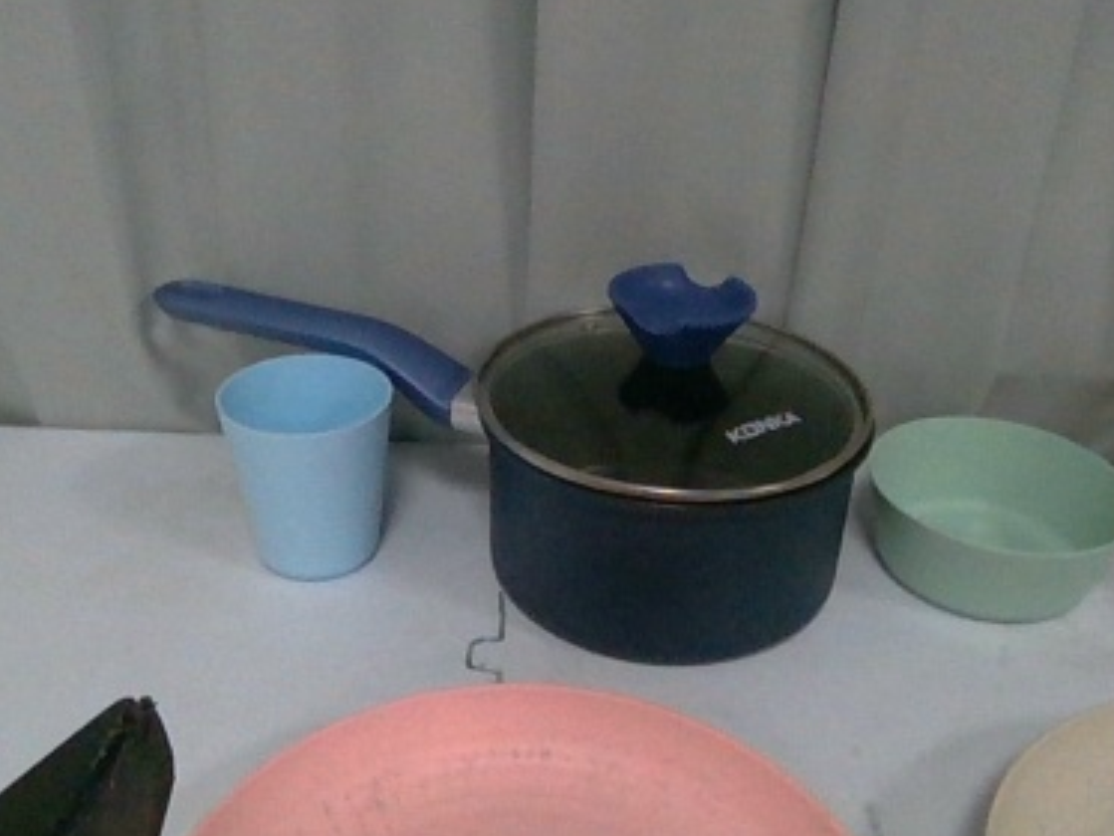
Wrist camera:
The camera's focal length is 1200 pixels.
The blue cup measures 0.06 meters across.
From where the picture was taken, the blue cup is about 0.56 meters away.
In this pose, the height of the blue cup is 0.09 meters.
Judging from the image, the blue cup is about 0.10 meters long.
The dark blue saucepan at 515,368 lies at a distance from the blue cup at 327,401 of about 0.09 meters.
